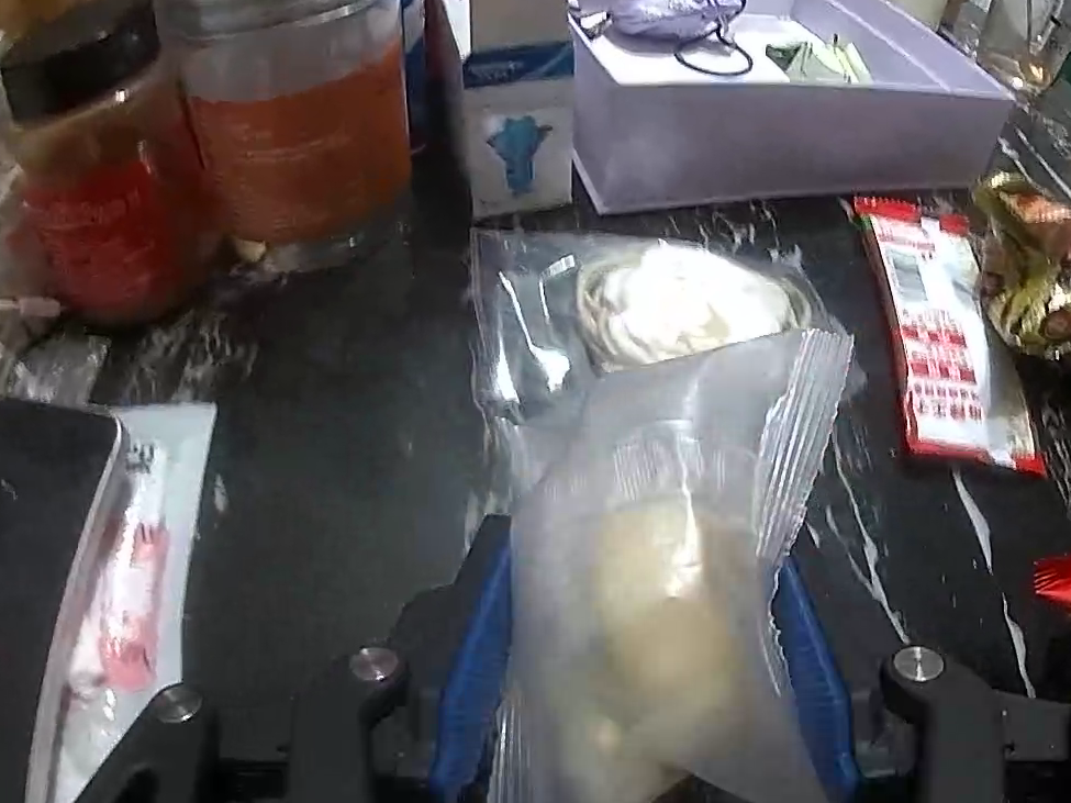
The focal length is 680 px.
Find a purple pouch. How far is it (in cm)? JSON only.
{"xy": [669, 8], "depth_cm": 35.7}
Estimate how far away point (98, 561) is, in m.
0.138
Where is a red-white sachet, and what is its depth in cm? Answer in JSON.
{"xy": [949, 343], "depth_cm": 23.1}
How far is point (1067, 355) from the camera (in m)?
0.217
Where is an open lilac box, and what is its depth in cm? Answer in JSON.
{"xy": [751, 101], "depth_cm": 25.0}
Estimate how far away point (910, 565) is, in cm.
18.1
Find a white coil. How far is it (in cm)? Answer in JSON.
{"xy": [664, 310], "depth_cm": 21.5}
